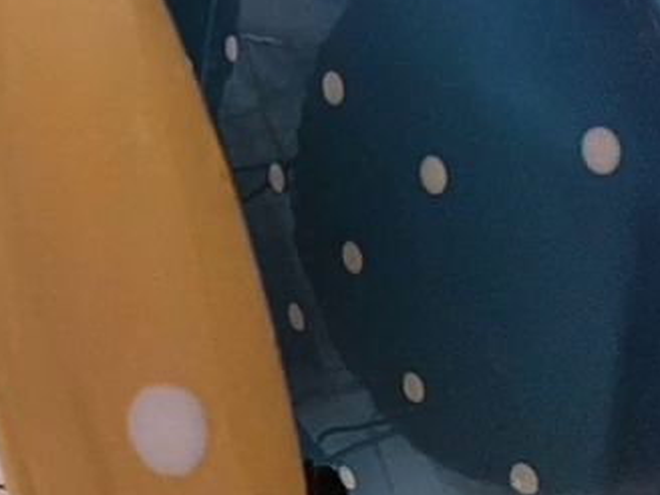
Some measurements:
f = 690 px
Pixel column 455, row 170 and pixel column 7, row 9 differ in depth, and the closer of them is pixel column 7, row 9.
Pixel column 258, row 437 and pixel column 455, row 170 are 7 centimetres apart.
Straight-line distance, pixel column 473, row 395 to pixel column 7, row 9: 11 centimetres.
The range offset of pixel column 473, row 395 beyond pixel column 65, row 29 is 7 centimetres.
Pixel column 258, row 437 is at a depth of 7 centimetres.
